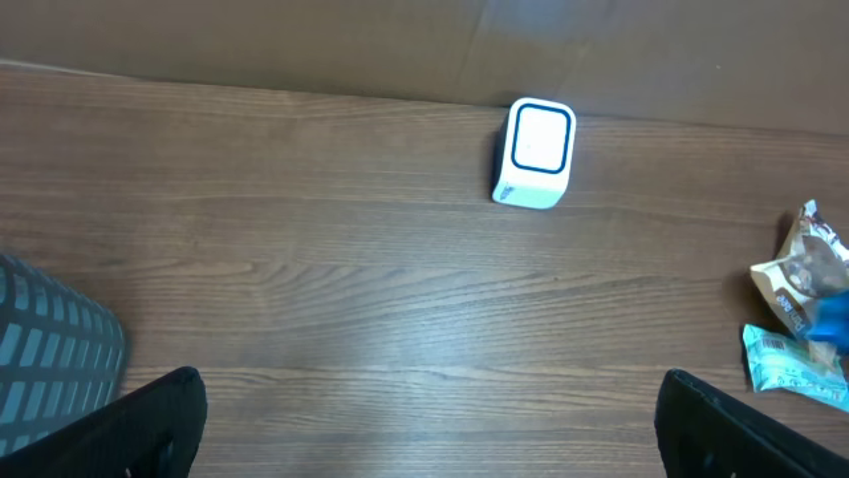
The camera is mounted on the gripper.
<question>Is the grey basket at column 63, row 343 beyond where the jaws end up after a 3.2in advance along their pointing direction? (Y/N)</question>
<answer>Y</answer>
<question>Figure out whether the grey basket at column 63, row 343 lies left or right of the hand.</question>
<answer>left</answer>
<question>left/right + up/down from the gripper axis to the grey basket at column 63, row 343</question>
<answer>left: 11.2in and down: 5.8in</answer>
